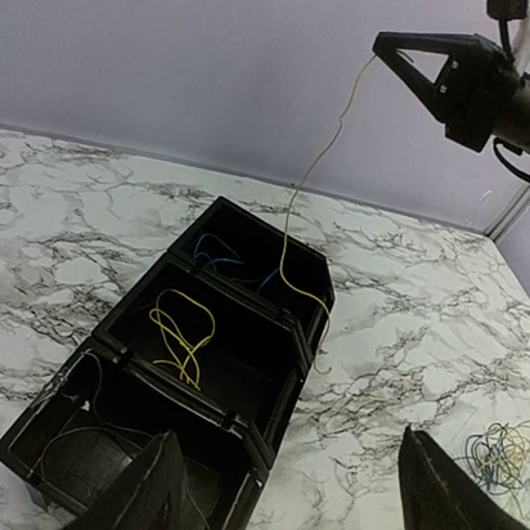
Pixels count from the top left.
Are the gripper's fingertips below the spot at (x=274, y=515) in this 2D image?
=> No.
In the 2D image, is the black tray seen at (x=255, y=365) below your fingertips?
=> No.
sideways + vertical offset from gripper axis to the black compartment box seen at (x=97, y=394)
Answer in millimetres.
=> You'd move 160 millimeters to the left and 172 millimeters down.
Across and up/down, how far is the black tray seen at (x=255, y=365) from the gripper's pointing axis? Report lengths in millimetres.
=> To center the black tray seen at (x=255, y=365) on the tool axis, the gripper moves 34 millimeters to the left and 218 millimeters down.
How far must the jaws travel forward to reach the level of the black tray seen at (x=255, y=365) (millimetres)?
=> Close to 270 millimeters.
